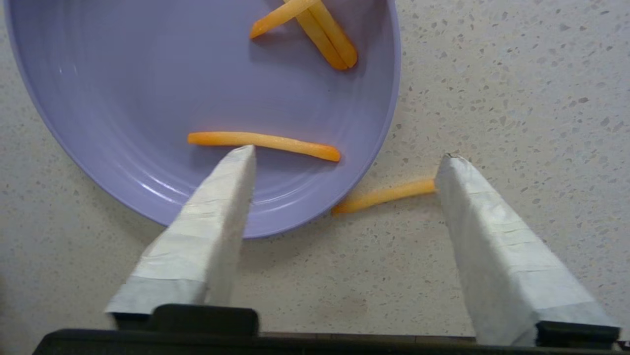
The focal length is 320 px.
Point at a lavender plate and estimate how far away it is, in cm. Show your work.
Position in the image: (147, 70)
Endpoints: (43, 118), (391, 118)
Size in pixels = 391 - 43 = 348 px
True size ~ 18.9 cm
Depth = focal length * true size / size in pixels = 320 * 18.9 / 348 = 17.4 cm
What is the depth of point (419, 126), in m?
0.18
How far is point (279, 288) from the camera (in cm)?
23.6
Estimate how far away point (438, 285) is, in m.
0.23
